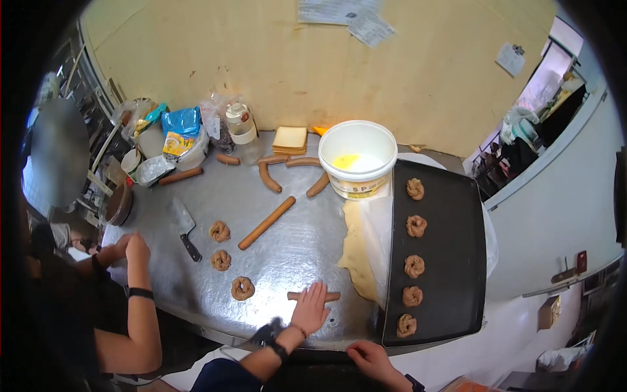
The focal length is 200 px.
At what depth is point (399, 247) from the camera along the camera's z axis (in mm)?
557

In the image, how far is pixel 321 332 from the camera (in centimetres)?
49.4

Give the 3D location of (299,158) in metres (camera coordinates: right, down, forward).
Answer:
(-0.094, -0.151, 0.754)

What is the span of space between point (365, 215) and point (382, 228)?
0.075m

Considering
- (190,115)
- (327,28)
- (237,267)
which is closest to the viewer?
(327,28)

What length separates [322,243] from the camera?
61.4 cm

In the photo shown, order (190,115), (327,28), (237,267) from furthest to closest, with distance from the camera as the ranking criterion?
(190,115), (237,267), (327,28)

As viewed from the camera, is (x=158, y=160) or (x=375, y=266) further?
(x=158, y=160)

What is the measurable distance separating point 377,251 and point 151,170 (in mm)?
1027

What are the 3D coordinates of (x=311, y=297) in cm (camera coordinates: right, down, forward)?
(-3.5, 28.4, 51.8)

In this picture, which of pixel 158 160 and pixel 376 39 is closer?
pixel 376 39

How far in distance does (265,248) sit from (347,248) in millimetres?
256

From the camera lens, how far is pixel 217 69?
0.524m

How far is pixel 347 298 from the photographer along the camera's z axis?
54.9cm

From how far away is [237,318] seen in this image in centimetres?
49.4

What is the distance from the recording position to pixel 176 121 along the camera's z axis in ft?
2.083

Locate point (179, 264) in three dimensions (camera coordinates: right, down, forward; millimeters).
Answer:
(-513, 237, 546)

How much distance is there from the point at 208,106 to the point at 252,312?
732 mm

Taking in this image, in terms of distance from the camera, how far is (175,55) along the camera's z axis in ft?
1.423

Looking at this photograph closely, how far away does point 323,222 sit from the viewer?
0.646 m

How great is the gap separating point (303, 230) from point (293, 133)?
0.397 meters

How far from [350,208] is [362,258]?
0.173m
